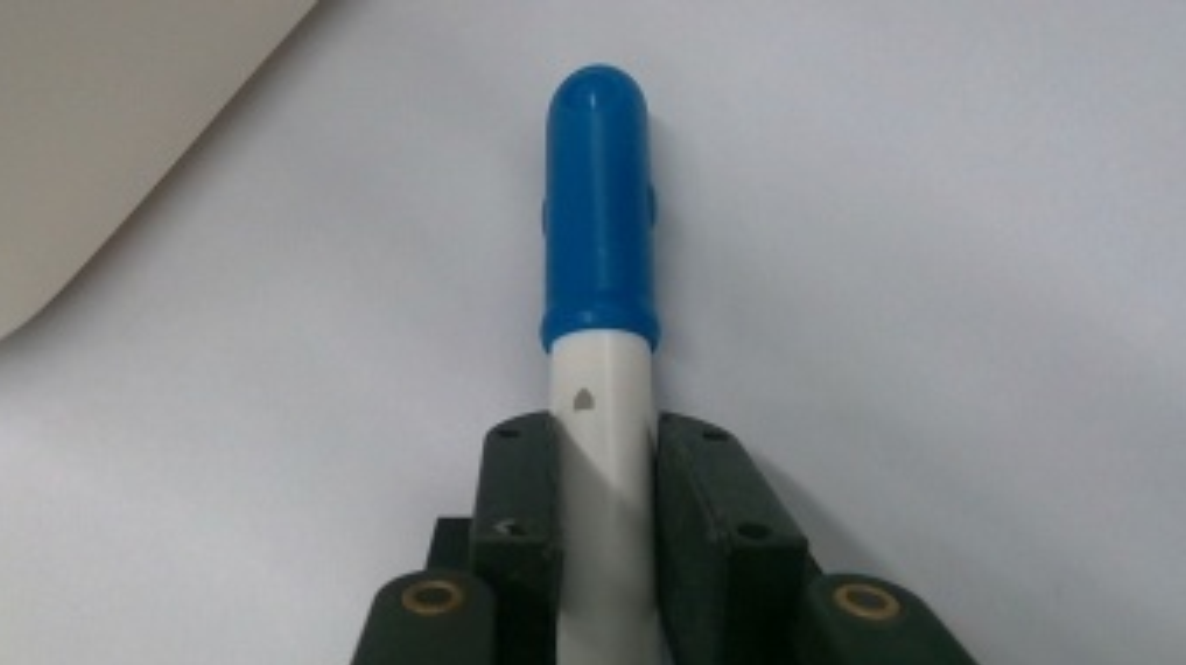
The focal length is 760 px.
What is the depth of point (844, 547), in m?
0.108
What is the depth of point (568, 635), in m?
0.086
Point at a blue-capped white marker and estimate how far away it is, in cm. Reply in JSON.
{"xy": [603, 330], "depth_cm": 9.2}
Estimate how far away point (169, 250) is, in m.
0.138
